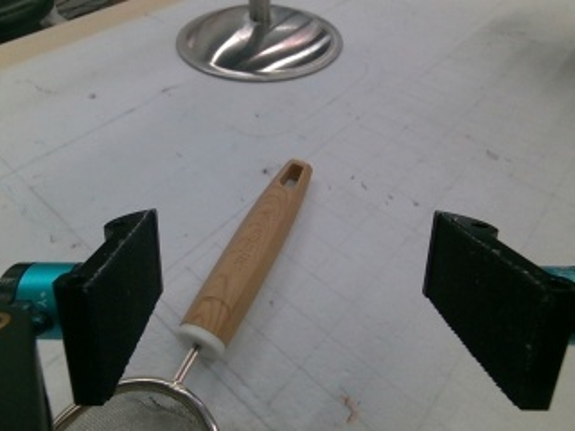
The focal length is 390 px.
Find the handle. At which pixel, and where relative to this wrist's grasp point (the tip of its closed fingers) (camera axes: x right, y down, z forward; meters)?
[252,255], offset (-0.016, 0.011, 0.064)

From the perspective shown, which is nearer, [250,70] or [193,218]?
[193,218]

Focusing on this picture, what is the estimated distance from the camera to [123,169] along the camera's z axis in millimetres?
235

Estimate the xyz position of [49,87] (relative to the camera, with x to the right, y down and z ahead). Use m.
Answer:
(-0.187, -0.101, 0.290)

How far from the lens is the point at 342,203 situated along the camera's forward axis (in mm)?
227

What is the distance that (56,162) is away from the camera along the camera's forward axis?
236 millimetres

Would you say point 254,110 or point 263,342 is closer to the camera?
point 263,342

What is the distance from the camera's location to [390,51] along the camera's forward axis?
1.154 ft

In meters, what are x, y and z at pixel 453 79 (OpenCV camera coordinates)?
(0.133, -0.109, 0.324)

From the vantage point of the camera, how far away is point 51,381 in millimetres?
151

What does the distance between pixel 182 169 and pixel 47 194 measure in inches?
3.15

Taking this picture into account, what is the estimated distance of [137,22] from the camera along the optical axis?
371 millimetres

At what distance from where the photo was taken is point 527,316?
0.241ft

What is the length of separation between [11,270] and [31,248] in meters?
0.141

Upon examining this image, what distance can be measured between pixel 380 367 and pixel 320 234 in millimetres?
73

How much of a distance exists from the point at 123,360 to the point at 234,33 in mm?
322

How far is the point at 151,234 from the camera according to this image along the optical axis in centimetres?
9.9

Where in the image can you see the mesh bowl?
[135,413]

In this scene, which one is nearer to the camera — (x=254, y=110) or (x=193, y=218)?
(x=193, y=218)
